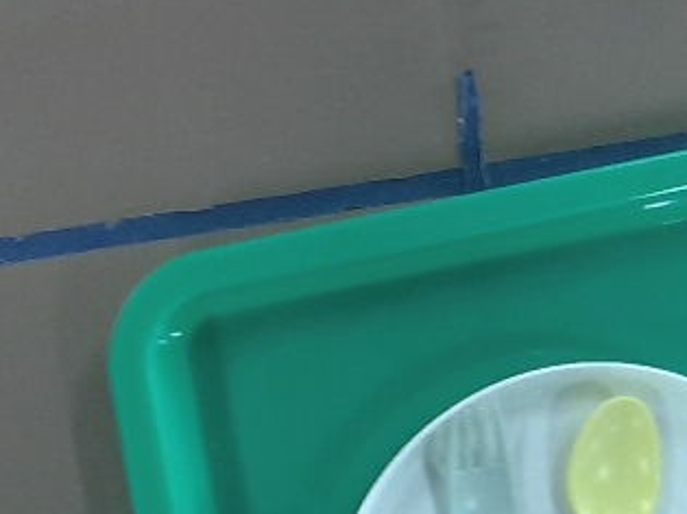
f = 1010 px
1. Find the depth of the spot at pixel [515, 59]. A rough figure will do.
About 15 inches.
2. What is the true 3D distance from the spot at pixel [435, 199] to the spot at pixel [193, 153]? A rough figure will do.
About 4 inches.
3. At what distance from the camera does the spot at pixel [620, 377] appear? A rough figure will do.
About 14 inches.
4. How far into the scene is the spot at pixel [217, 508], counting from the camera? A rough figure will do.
About 14 inches.
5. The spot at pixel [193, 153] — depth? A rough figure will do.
About 14 inches.
